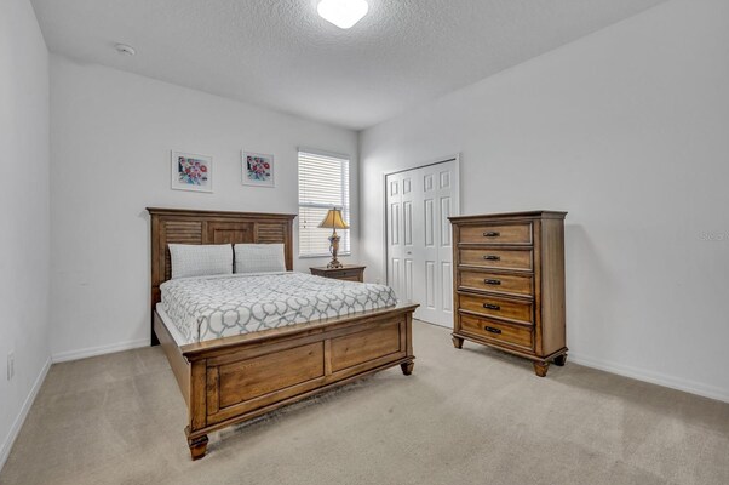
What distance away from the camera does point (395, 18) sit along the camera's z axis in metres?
2.55

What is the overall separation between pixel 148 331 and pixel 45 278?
1013 millimetres

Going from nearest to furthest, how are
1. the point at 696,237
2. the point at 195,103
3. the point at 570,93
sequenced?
the point at 696,237, the point at 570,93, the point at 195,103

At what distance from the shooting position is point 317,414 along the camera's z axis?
2.08 metres

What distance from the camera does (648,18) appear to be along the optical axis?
2534 millimetres

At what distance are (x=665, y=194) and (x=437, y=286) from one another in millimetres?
2260

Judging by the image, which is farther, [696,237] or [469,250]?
[469,250]

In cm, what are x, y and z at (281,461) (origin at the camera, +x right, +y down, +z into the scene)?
(-40, 104, 164)

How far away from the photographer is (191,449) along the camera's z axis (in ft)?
5.40

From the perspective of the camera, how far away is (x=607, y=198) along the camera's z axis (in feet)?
9.05

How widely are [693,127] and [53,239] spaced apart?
5064 millimetres

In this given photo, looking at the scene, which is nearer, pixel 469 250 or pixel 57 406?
pixel 57 406

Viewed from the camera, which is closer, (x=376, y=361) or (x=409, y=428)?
(x=409, y=428)

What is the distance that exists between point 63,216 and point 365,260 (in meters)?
3.51

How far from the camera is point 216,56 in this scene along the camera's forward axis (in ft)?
9.94

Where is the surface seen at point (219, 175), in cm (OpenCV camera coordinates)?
(-169, -78, 392)

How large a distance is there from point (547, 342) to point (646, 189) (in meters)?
1.34

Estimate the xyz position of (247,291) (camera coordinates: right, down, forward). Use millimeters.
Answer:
(-878, 366, 2542)

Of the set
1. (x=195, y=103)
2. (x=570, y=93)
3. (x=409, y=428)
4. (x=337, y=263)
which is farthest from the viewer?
(x=337, y=263)

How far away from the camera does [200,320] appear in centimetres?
184

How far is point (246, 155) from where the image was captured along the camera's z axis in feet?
13.5

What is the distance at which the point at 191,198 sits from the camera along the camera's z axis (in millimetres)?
3713

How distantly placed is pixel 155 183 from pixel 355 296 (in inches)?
99.9
